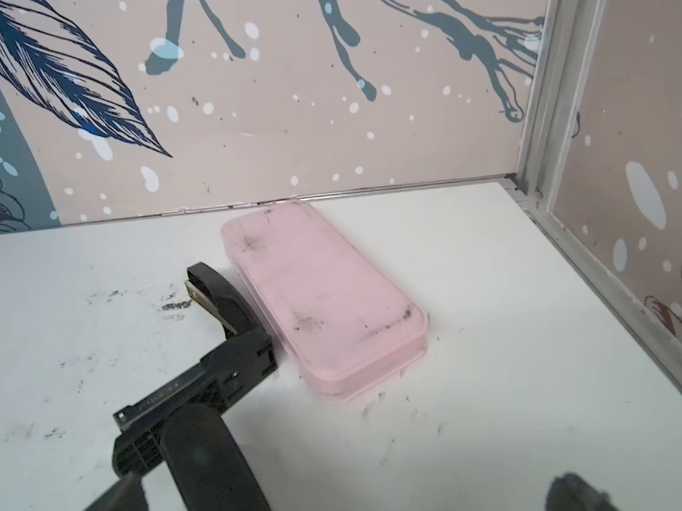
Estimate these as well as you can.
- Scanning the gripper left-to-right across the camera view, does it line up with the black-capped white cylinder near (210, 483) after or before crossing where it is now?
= before
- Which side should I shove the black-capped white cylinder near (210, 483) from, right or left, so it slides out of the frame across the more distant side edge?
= left
